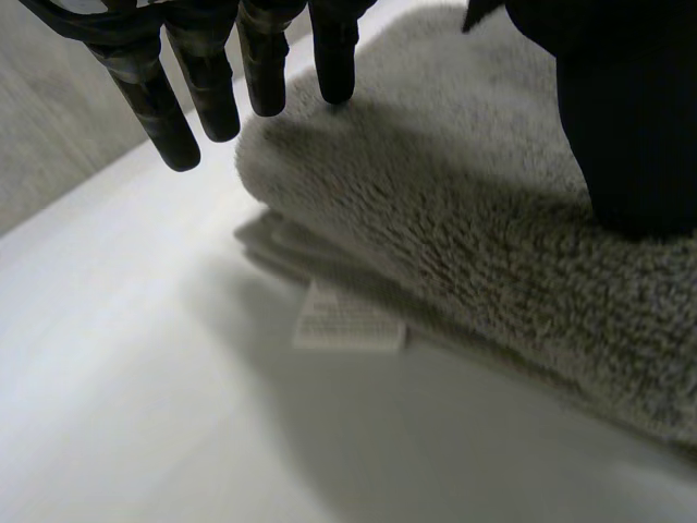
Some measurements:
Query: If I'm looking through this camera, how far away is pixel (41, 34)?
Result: Depth: 19.8 inches.
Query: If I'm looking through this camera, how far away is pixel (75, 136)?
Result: Depth: 21.6 inches.
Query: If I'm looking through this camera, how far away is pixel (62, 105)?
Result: Depth: 20.9 inches.
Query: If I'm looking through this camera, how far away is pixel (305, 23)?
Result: Depth: 28.0 inches.
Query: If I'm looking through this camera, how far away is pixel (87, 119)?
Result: Depth: 21.7 inches.
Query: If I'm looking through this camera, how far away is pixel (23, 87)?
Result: Depth: 19.9 inches.
